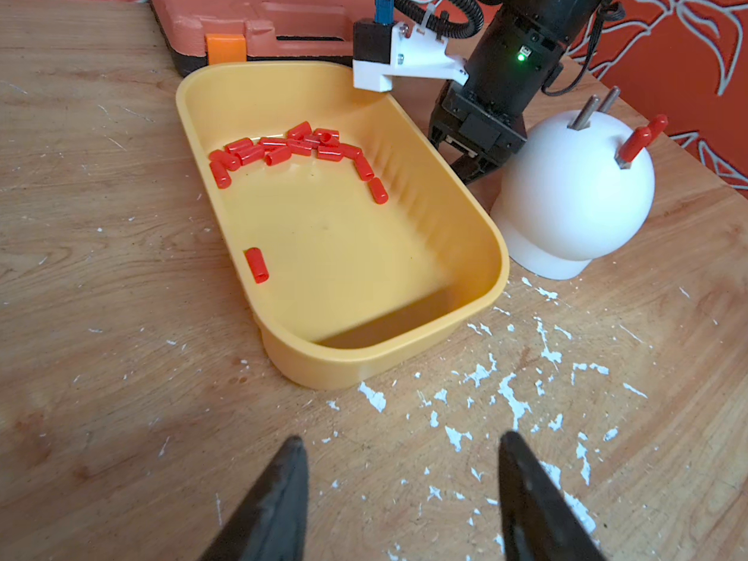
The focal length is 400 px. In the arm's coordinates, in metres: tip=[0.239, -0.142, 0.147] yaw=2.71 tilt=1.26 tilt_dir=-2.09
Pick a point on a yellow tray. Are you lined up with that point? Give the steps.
Yellow tray: pixel (497, 245)
Going straight down, the gripper lands at: (322, 551)
Offset right in the picture: about 0.088 m
Offset up in the picture: about 0.148 m
Picture right, in the arm's axes = (cos(yaw), sin(yaw)) = (cos(2.71), sin(2.71)) = (-0.908, 0.418)
Picture up, in the arm's axes = (-sin(yaw), cos(yaw)) = (-0.418, -0.908)
Move = offset right * picture right + offset up * picture up = 0.088 * (-0.908, 0.418) + 0.148 * (-0.418, -0.908) = (-0.142, -0.098) m
Target = tip + move = (0.239, -0.142) + (-0.142, -0.098) = (0.097, -0.240) m
Length of the move = sqrt((-0.142)^2 + (-0.098)^2) = 0.173 m
Lined up (within 0.02 m)? 0.173 >= 0.02, so no
